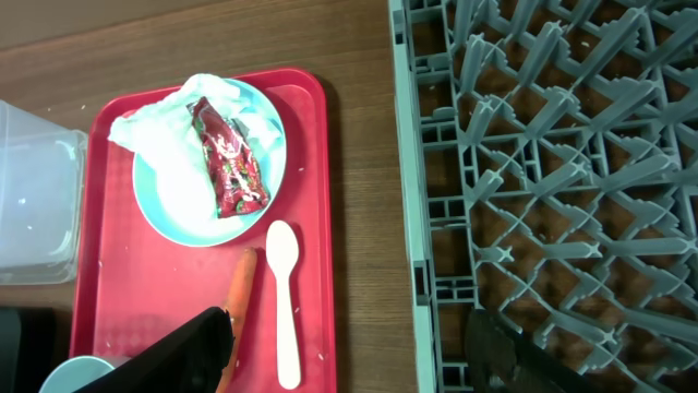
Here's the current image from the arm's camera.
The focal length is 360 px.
How far do I shift left or right to line up with the blue bowl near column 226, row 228? left 127 mm
How far do I shift left or right to line up with the red tray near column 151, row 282? left 218 mm
How far do I shift left or right to line up with the spoon? left 65 mm
How far do I shift left or right to line up with the red wrapper? left 118 mm
Is the red tray beyond where the jaws end up after a 100 mm advance along their pointing direction? yep
how far do I still have to push forward to be even with the spoon 230 mm
